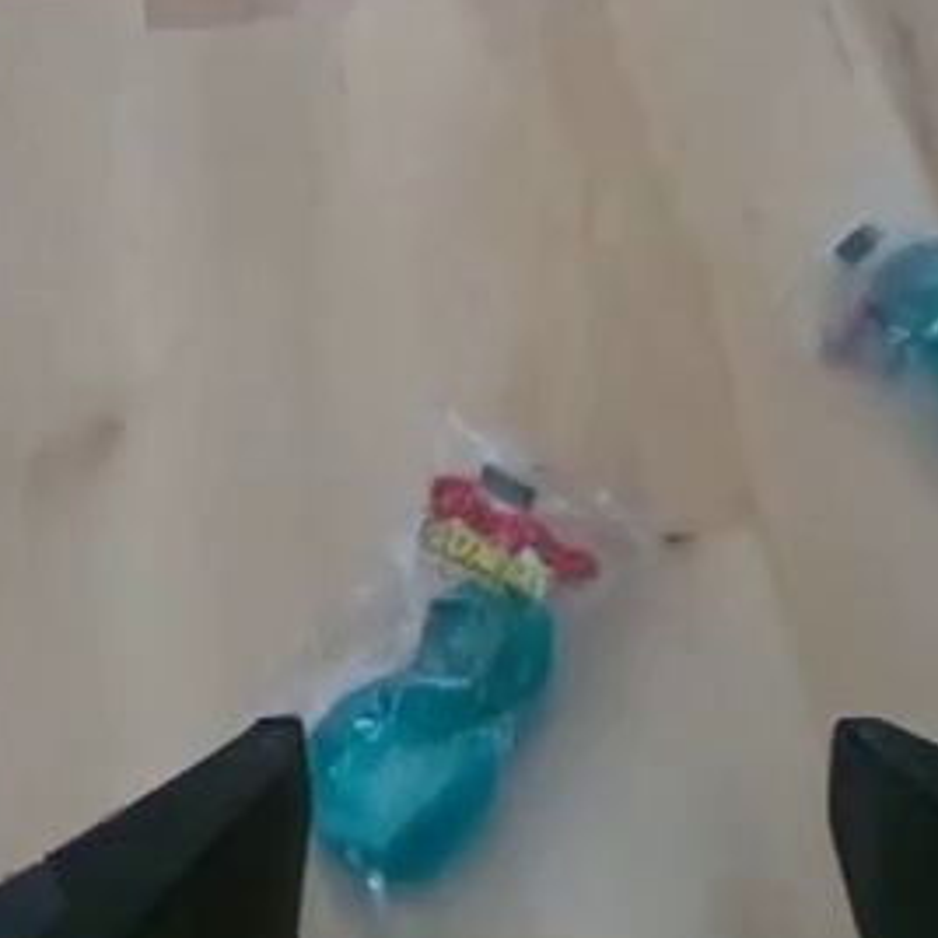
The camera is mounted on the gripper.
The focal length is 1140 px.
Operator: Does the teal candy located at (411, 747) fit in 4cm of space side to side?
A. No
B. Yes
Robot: B.
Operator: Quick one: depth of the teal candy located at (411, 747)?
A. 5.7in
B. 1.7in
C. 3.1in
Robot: A.
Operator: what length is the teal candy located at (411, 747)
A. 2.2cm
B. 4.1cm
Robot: B.
